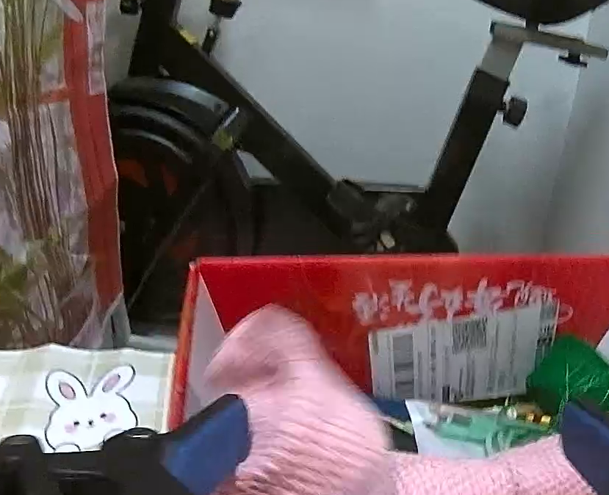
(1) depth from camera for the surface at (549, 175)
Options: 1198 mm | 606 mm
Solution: 1198 mm
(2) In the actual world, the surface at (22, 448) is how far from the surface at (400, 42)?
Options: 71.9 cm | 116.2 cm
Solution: 116.2 cm
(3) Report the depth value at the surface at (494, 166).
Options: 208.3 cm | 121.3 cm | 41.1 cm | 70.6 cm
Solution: 121.3 cm
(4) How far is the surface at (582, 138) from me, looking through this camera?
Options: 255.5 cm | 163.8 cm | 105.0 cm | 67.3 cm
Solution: 105.0 cm
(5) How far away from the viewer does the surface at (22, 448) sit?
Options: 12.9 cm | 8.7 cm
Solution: 8.7 cm
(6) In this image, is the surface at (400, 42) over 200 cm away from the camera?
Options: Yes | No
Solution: No
